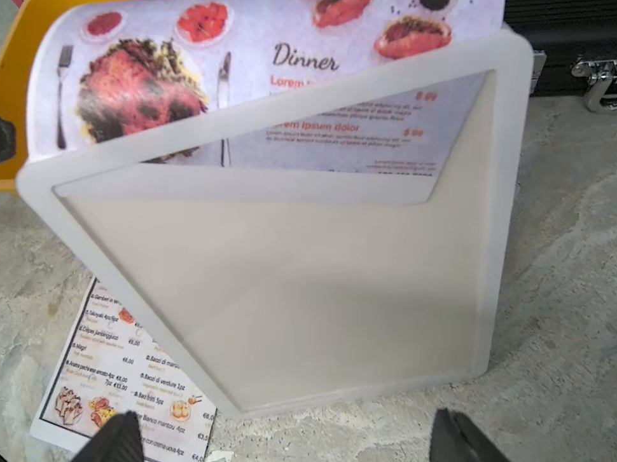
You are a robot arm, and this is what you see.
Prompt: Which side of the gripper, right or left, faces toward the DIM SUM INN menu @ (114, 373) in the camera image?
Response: Left

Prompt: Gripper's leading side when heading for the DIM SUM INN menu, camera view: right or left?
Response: Left

